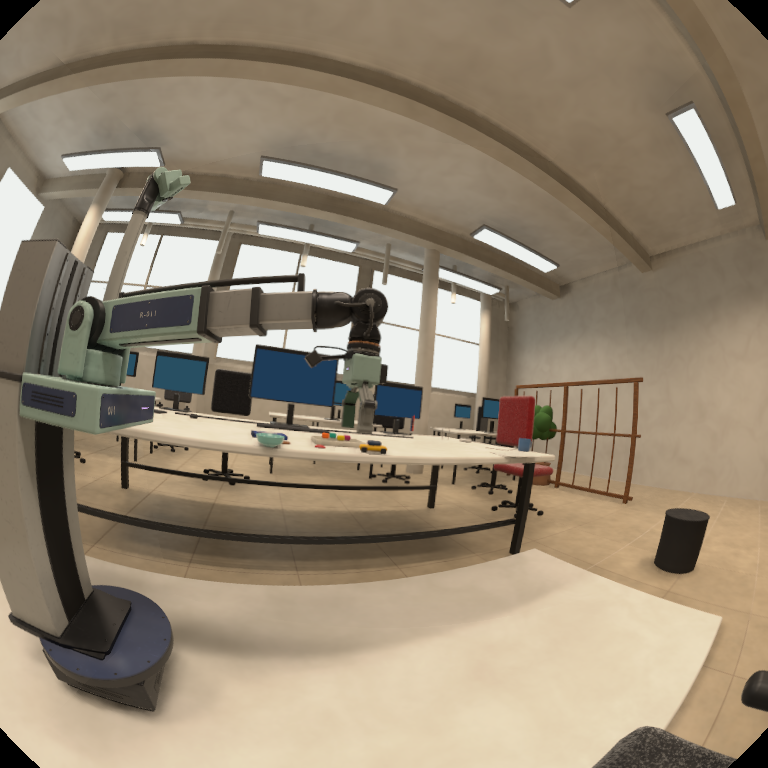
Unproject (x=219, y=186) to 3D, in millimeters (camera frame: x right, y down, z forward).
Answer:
(-2495, -2996, 3585)

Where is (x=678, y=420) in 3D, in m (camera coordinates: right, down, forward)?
(4.856, 0.602, 3.460)

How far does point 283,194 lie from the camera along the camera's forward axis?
3.964m

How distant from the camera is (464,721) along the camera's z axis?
1.591ft

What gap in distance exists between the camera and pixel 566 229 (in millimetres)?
4163

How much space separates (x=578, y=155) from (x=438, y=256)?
9.859ft

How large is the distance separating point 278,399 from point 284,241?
187.24 inches

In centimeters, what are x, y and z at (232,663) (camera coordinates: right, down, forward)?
(-49.2, 90.7, 62.9)

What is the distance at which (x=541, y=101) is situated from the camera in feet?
6.485

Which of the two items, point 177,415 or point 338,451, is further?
point 177,415

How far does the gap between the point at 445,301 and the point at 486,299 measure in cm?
99.2

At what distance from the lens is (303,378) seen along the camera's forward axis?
8.188 ft

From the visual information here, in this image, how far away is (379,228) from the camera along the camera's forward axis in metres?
4.623

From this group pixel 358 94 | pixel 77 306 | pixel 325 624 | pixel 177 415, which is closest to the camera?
pixel 77 306

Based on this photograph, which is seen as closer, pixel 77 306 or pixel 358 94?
pixel 77 306

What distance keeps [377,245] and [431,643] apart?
6.214 metres

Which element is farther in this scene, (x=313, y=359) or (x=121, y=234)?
(x=121, y=234)

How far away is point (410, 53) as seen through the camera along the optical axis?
1.720m

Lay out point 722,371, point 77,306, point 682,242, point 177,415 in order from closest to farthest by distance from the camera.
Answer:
point 77,306 < point 177,415 < point 722,371 < point 682,242

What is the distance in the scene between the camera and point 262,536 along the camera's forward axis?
1.317 meters

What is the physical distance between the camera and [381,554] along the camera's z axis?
1811 mm

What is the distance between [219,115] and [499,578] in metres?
5.208

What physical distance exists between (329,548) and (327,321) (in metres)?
1.752
